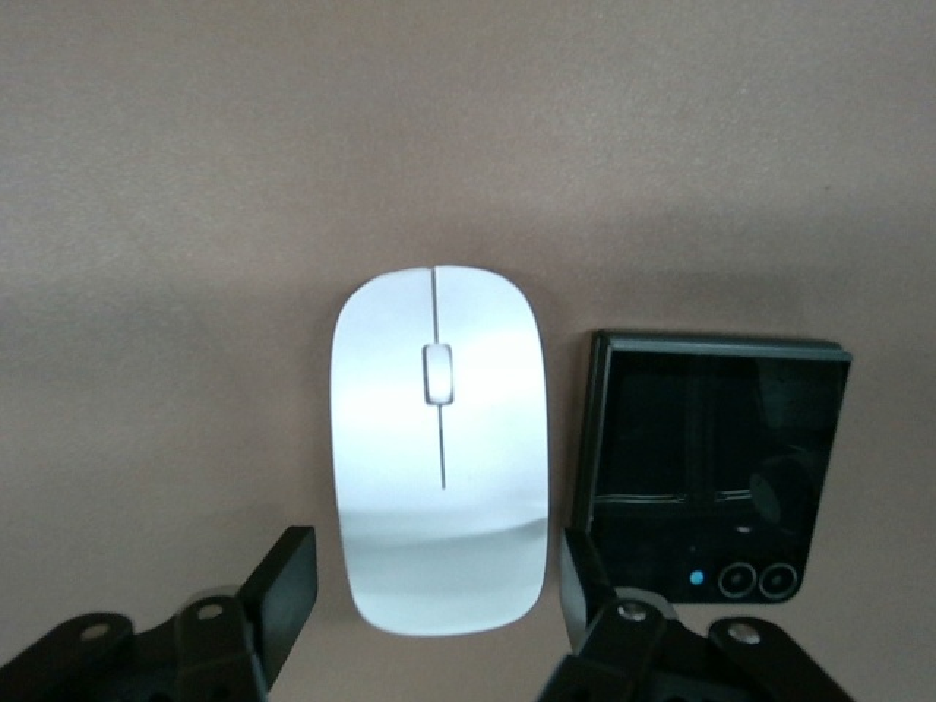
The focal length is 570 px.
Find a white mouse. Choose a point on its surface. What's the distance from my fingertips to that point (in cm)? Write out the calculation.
Where the fingertips would meet: pixel (437, 571), depth ≈ 16.4 cm
White mouse: pixel (440, 449), depth ≈ 14.4 cm
Forward = object depth - fingertip depth = 14.4 - 16.4 = -2.0 cm
Right of the fingertips ≈ 0.2 cm
Down from the fingertips ≈ -3.9 cm
Straight-line distance = √(forward² + right² + down²) = √((-2.0)² + 0.2² + (-3.9)²) = 4.4 cm
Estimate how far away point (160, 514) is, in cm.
16.8
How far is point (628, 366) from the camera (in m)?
0.152
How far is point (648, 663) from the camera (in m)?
0.096
